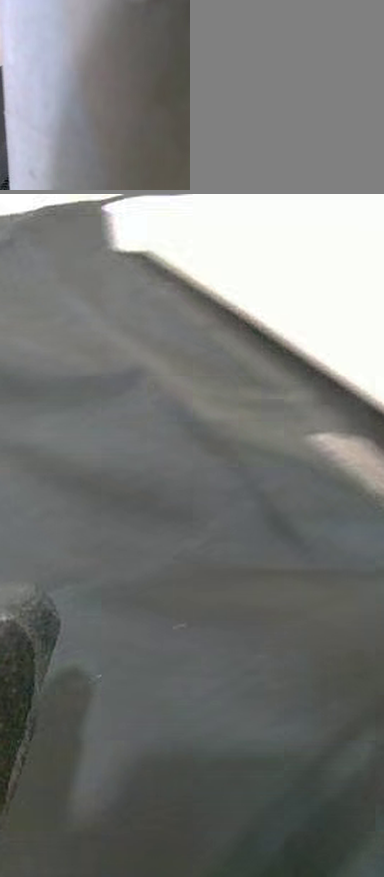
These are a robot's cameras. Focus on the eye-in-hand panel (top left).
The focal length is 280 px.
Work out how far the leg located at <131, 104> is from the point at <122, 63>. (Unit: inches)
~0.3in.
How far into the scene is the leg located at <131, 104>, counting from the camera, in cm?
~5.0cm.
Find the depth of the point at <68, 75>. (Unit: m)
~0.048m.
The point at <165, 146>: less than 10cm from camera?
Yes.
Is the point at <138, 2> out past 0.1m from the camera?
No.
